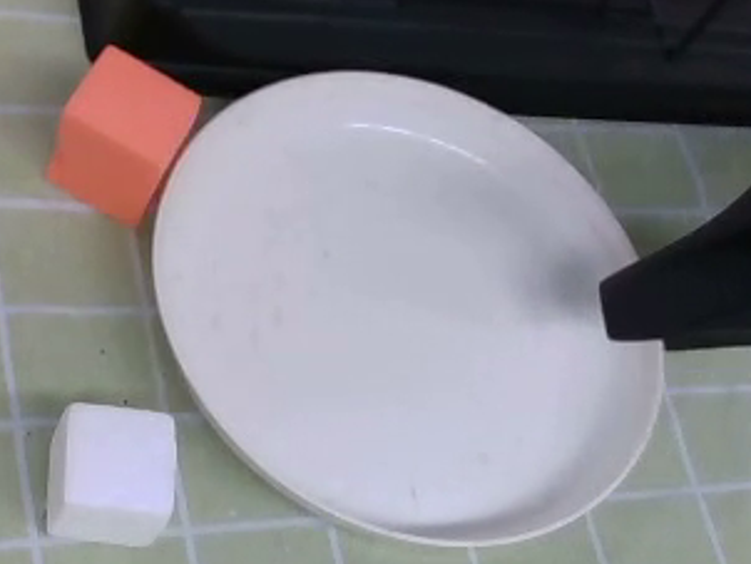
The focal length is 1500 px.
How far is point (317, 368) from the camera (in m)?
0.54
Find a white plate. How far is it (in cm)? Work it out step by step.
Position in the image: (384, 259)
Edge pixels: (157, 226), (659, 394)
Size in pixels = sqrt((659 - 157)**2 + (394 - 226)**2) = 529 px
Real size ~ 19.4 cm
Distance = focal length * real size / size in pixels = 1500 * 19.4 / 529 = 55.0 cm
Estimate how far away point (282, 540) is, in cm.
49.7
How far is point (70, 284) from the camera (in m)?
0.52
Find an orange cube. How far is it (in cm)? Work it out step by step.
Position in the image: (130, 115)
Edge pixels: (83, 199), (155, 71)
Size in pixels = sqrt((155 - 83)**2 + (199 - 71)**2) = 147 px
Real size ~ 5.1 cm
Distance = focal length * real size / size in pixels = 1500 * 5.1 / 147 = 52.0 cm
